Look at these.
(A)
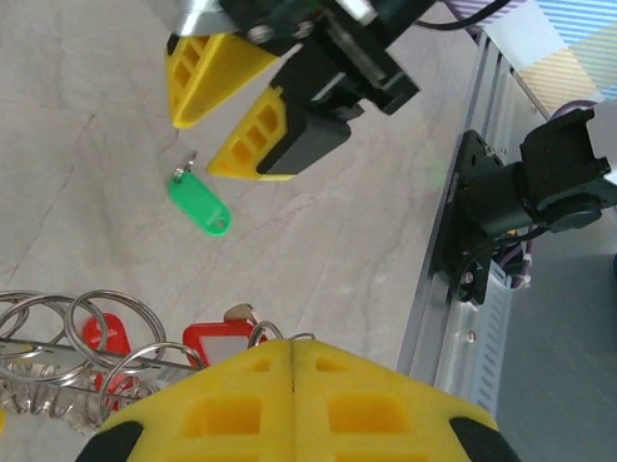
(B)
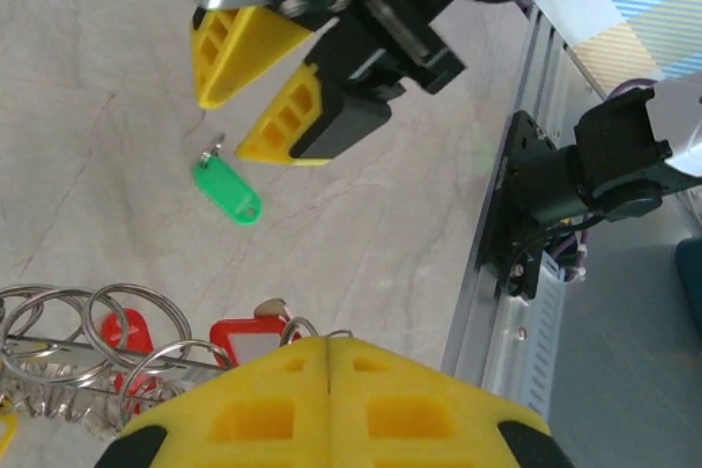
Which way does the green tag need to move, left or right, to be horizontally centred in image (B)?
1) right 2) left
1) right
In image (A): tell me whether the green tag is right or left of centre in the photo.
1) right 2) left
2) left
